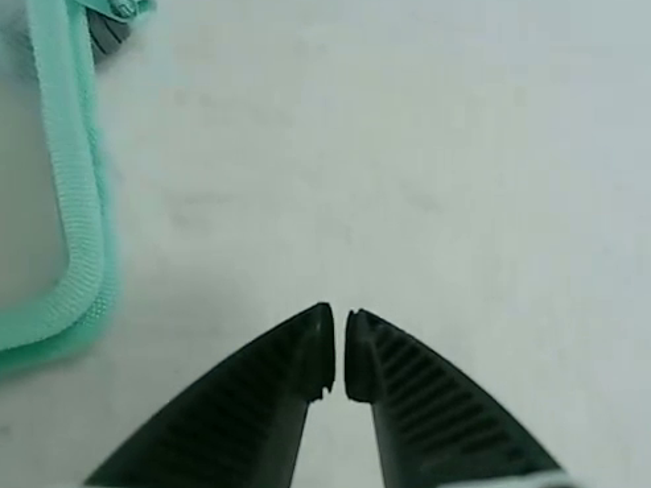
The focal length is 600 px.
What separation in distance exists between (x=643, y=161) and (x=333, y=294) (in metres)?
0.136

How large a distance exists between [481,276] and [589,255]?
0.043 metres

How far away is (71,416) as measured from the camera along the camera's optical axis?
192 millimetres

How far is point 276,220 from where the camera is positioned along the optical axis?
21.3 cm

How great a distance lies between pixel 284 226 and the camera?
0.213 m

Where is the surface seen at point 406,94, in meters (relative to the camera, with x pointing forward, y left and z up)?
(0.234, -0.032, 0.059)

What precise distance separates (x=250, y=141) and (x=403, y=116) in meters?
0.060

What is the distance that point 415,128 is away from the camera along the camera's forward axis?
229mm

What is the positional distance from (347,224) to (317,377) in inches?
3.85

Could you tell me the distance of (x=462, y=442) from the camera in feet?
0.297

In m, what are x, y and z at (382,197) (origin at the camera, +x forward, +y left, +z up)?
(0.219, -0.021, 0.017)

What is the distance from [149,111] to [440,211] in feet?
0.372

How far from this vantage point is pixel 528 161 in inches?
9.01

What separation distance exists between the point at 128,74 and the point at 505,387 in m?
0.177

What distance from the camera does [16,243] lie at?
0.669ft

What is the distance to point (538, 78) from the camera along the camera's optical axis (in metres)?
0.241

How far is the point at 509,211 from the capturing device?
222mm

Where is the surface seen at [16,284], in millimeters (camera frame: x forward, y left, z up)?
(199, 99, -13)
